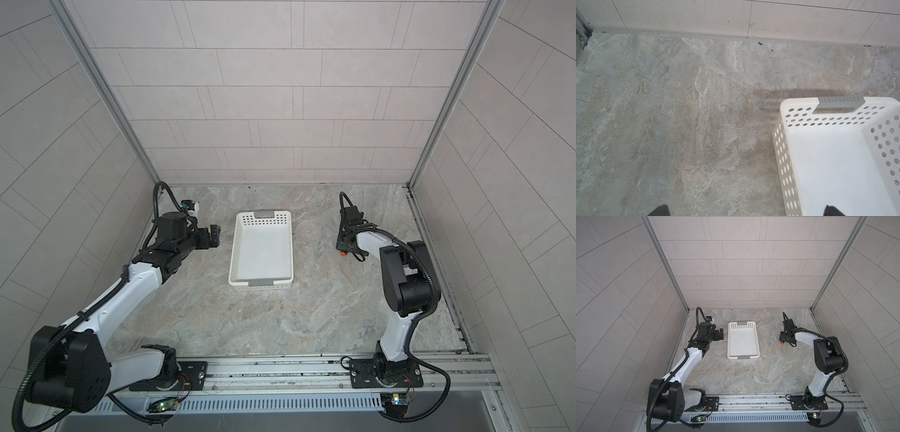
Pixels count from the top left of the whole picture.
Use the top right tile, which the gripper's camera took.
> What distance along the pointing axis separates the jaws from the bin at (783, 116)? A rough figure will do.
6 inches
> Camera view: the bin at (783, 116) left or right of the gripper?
Right
